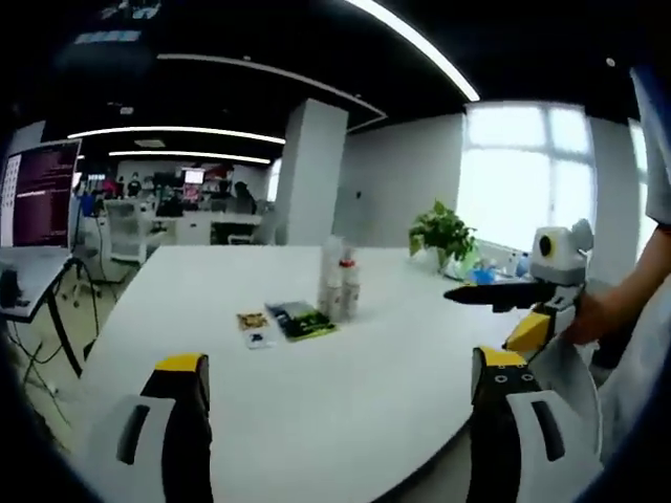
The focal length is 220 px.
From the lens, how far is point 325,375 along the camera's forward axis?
31.1 cm

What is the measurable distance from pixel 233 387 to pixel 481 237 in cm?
255.9

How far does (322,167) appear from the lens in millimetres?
2989

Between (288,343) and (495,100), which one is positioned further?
(495,100)

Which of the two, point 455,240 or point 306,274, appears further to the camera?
point 455,240

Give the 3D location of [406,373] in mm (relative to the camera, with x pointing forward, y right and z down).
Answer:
(329, 114, 210)

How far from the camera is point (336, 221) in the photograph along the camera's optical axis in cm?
403.5

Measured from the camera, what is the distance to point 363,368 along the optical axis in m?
0.338

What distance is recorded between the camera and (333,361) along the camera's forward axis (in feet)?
1.149

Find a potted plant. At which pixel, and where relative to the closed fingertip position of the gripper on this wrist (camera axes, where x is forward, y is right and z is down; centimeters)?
[440, 231], offset (90.9, 51.0, -15.2)

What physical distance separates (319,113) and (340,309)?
3.099 meters

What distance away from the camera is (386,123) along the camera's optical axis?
10.509ft

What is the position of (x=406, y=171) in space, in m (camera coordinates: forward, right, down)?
(2.916, 0.943, -1.134)

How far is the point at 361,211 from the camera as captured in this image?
3584 millimetres

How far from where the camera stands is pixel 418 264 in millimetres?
1226

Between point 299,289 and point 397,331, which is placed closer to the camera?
point 397,331

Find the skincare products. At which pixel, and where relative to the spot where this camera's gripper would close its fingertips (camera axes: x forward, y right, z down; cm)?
[338,288], offset (35.6, -0.1, 3.1)

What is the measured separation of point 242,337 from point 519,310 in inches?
35.79

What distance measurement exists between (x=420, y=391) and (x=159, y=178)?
5698 millimetres

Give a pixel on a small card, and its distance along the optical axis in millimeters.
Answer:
(252, 323), 424 millimeters

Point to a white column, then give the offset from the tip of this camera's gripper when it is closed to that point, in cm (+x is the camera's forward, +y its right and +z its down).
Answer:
(309, 173), offset (279.1, -40.9, -112.2)

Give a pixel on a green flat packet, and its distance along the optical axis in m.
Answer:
[302, 320], 0.465 m

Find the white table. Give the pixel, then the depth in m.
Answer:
(346, 388), 0.286 m
